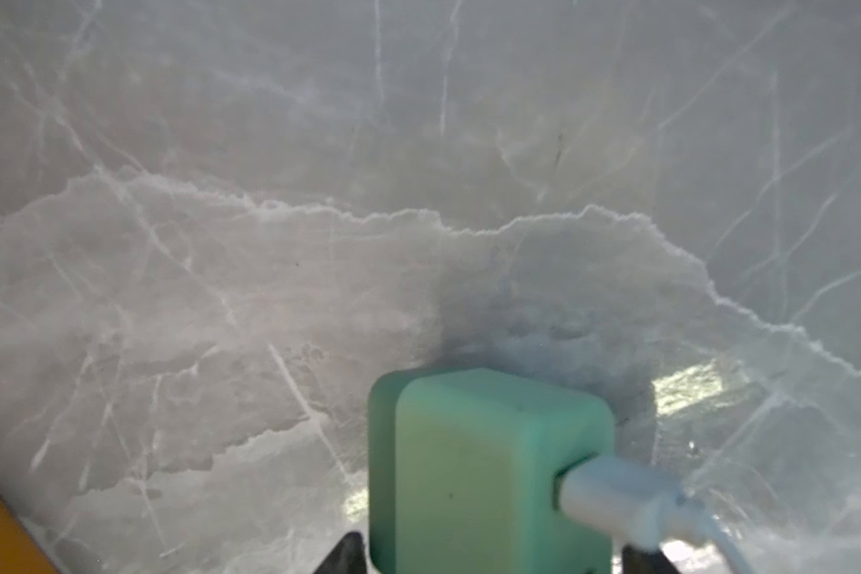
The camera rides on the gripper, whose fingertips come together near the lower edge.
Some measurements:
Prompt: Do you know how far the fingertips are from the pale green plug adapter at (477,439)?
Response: 3.6 cm

